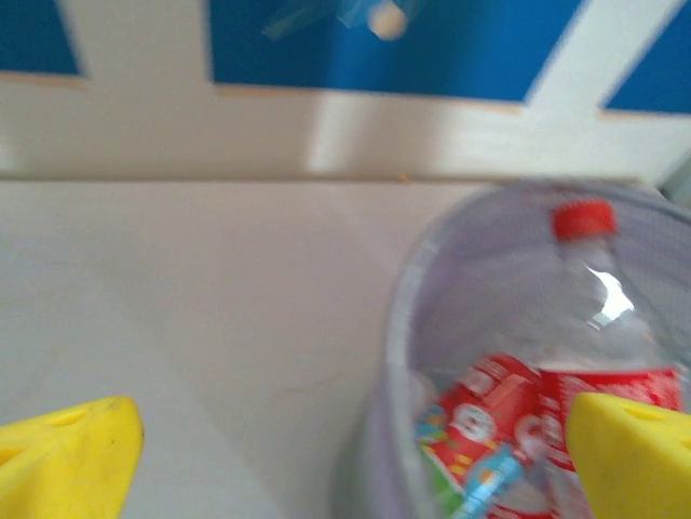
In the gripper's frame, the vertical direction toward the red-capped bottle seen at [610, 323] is down.
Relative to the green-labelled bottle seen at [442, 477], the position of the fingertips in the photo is higher.
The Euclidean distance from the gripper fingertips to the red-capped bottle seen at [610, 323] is 0.191 metres.
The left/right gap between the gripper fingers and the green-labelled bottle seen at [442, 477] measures 0.050 metres to the right.
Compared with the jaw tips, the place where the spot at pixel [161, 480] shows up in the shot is lower.
